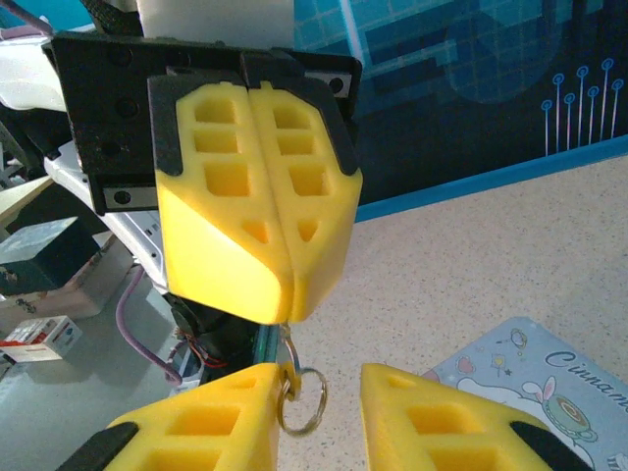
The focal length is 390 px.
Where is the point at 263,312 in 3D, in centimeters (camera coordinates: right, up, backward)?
(-1.1, -1.6, -8.4)

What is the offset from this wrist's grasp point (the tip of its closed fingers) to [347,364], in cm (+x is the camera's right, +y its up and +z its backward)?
(3.8, -11.9, -37.8)

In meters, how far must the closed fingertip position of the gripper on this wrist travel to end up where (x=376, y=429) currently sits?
0.023

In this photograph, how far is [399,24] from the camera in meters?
0.599

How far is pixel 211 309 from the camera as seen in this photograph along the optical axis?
0.464 meters

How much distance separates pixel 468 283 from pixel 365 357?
0.569 ft

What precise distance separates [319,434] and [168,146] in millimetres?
398

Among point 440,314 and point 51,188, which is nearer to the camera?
point 440,314

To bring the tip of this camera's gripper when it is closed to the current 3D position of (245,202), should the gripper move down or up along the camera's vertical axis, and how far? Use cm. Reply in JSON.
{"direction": "up", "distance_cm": 4.3}

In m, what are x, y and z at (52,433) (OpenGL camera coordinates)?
(-0.368, -0.271, -0.532)

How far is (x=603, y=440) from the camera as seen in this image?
26.2 centimetres

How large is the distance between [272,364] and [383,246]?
561 mm

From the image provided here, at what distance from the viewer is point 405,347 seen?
0.464 m

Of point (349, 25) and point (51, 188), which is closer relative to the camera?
point (349, 25)

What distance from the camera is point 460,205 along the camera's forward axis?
0.658 m

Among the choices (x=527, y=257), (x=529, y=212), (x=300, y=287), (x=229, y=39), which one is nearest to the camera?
(x=300, y=287)

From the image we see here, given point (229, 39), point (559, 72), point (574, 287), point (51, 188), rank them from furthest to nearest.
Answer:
point (51, 188)
point (559, 72)
point (574, 287)
point (229, 39)

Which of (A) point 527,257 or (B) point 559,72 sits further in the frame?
(B) point 559,72

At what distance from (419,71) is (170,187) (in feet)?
2.130

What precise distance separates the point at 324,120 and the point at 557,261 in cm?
50.1

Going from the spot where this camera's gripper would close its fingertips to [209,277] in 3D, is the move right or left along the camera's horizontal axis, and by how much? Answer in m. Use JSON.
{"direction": "left", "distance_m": 0.026}

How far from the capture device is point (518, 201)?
2.025 ft

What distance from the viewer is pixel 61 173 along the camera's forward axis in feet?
1.331

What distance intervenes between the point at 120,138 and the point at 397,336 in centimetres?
42.4

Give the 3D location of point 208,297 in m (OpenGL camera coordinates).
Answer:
(-0.025, -0.014, -0.091)

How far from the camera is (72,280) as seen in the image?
2.241 feet

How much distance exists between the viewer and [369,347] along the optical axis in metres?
0.481
